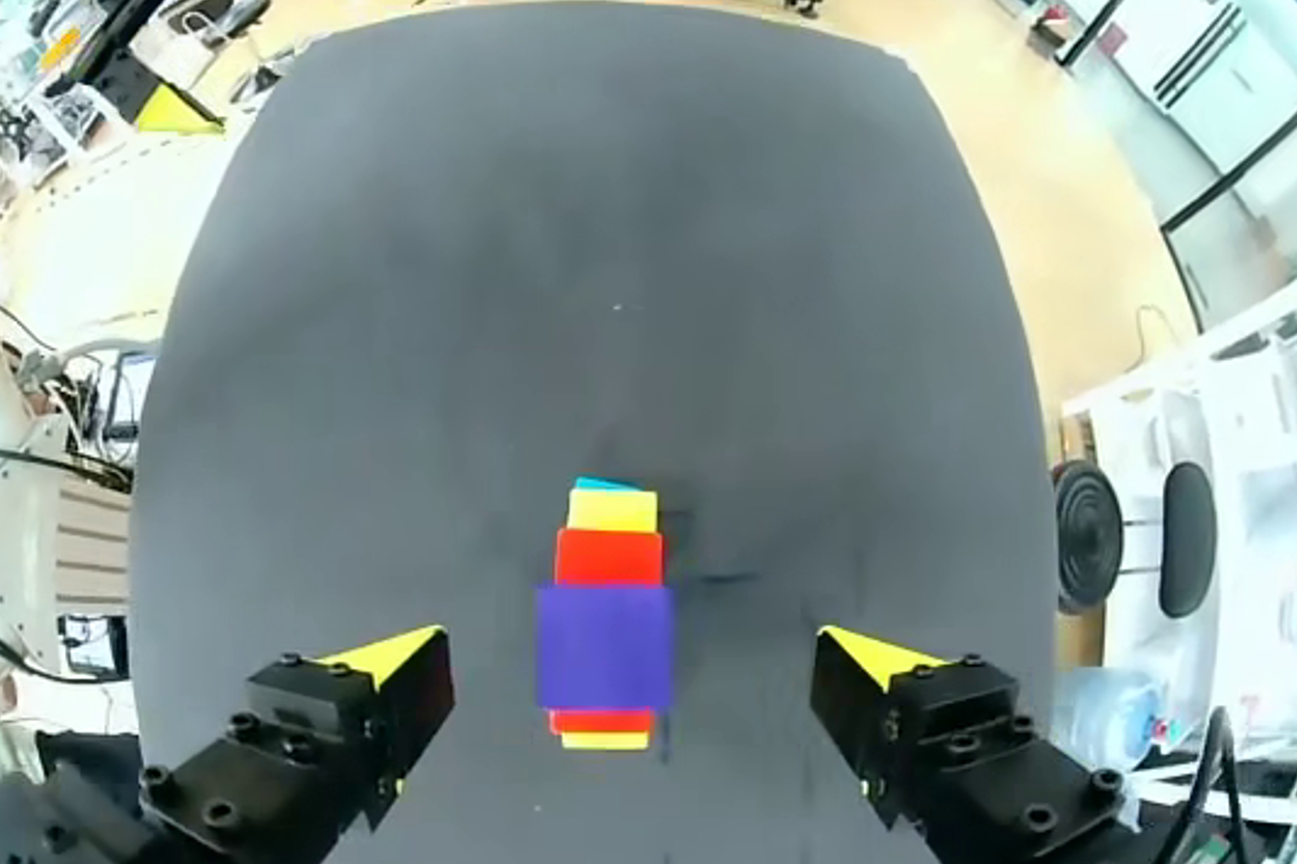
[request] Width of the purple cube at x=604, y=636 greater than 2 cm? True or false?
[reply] True.
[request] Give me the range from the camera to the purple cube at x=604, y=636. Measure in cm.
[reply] The purple cube at x=604, y=636 sits about 13.2 cm away.
